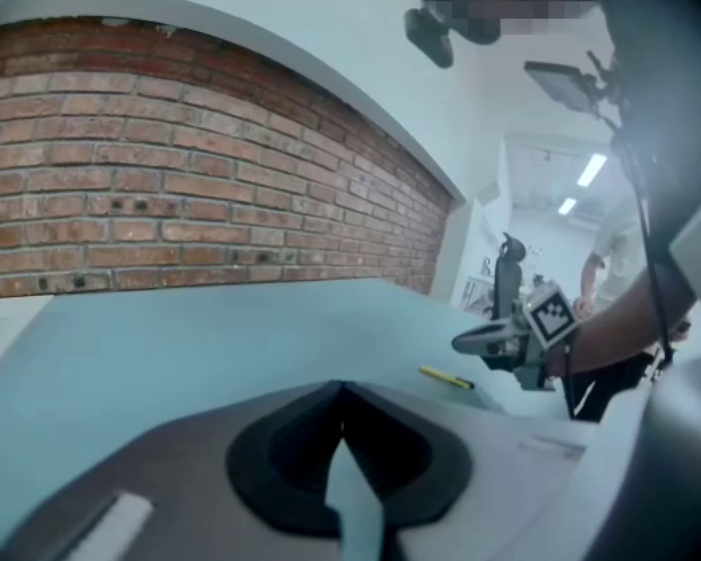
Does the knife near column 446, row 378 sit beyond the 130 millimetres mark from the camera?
yes
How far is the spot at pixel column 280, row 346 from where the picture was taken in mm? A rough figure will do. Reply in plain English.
It's 318 millimetres away.
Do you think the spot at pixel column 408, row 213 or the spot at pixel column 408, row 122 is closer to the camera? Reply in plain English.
It's the spot at pixel column 408, row 122.
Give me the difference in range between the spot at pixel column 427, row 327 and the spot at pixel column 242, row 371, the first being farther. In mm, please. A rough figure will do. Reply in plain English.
Something like 289 millimetres.
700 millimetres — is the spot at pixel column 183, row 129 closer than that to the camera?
yes
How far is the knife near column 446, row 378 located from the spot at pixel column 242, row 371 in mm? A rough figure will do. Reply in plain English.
About 325 millimetres apart.
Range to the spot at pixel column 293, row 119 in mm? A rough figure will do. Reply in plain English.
Roughly 510 millimetres.
